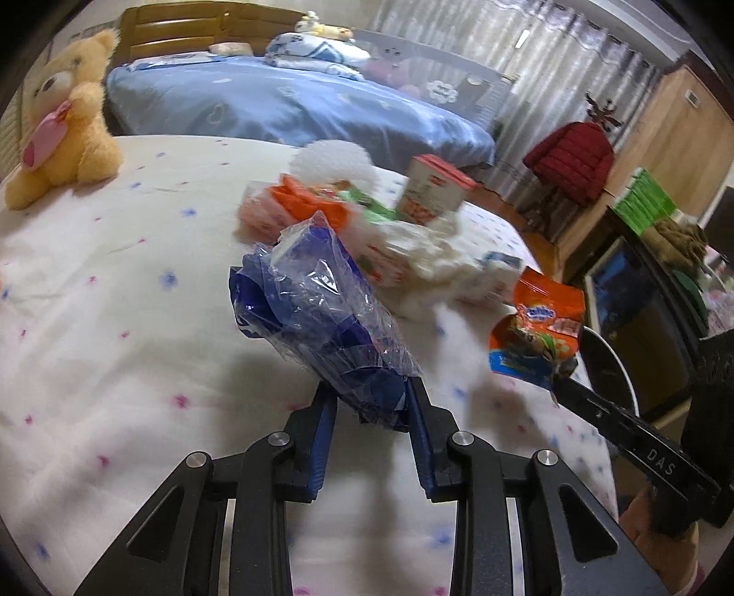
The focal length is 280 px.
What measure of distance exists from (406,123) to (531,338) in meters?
0.76

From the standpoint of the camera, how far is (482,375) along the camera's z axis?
18.9cm

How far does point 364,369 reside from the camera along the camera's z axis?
10.3 centimetres

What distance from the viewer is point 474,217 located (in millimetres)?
362

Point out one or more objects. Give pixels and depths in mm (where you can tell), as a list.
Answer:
- fluffy yellow teddy bear (64, 132)
- orange snack wrapper (542, 329): 155 mm

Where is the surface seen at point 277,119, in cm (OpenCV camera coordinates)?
(-15.6, -32.4, 36.9)

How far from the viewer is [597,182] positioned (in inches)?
52.93

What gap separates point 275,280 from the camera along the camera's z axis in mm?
88

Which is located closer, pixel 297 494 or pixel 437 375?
pixel 297 494

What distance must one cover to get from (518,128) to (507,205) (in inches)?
29.35

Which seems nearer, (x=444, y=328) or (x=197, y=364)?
(x=197, y=364)

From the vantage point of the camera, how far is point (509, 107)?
68.02 inches

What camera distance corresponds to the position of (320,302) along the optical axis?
0.09m

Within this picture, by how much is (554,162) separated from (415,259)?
226.7cm

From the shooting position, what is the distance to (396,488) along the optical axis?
123 mm

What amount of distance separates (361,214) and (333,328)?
9.4 cm

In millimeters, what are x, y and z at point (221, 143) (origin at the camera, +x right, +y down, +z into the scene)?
(-195, -223, 281)

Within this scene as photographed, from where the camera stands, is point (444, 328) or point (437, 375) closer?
point (437, 375)
